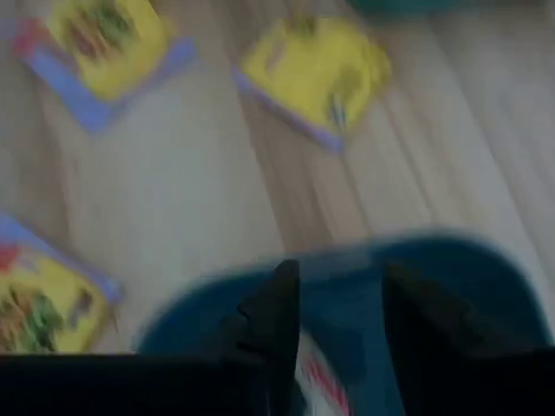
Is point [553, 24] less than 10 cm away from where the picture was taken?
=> no
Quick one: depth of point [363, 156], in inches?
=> 9.0 in
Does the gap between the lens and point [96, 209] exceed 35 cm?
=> no
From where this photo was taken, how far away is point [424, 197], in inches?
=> 8.8 in
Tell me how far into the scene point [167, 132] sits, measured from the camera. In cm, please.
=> 22.7 cm
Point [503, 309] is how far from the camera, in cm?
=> 14.1 cm
